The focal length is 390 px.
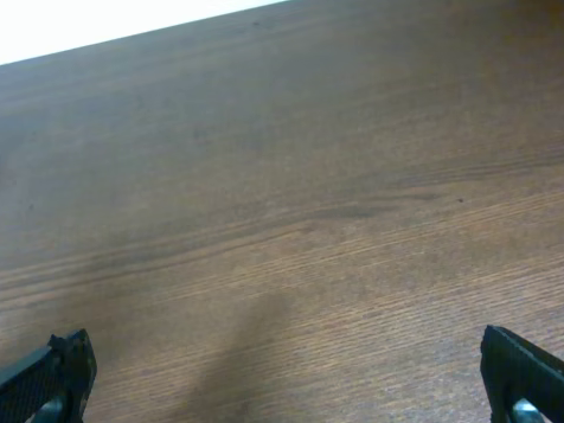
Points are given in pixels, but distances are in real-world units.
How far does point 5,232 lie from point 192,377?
21.2 cm

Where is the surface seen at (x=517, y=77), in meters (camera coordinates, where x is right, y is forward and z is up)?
(0.228, 0.370, 0.130)

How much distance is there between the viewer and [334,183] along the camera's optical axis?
30.5cm

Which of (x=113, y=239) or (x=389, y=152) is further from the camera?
(x=389, y=152)

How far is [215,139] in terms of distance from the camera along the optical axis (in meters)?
0.36

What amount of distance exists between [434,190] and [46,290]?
28.9cm

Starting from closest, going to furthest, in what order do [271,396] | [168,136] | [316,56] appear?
[271,396] → [168,136] → [316,56]

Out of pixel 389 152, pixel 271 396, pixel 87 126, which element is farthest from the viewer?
pixel 87 126

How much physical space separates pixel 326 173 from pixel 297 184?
0.082 ft

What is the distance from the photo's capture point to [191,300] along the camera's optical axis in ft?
0.82

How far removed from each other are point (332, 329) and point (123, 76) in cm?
40.1

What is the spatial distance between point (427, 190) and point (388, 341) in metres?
0.12

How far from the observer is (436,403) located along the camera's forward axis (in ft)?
0.64

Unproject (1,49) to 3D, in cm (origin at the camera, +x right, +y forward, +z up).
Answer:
(-38.4, 51.7, 22.3)

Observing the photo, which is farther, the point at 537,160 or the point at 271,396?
the point at 537,160

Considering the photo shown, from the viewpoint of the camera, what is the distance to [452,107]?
13.83 inches

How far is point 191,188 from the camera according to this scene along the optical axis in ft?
1.04

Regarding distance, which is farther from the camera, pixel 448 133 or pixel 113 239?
pixel 448 133

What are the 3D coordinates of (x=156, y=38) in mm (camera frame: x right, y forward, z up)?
(-172, 524, 238)

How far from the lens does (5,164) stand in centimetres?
37.2

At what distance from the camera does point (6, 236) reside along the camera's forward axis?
30.6 centimetres

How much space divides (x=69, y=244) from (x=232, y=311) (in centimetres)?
14.7

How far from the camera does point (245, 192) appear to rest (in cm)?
30.9
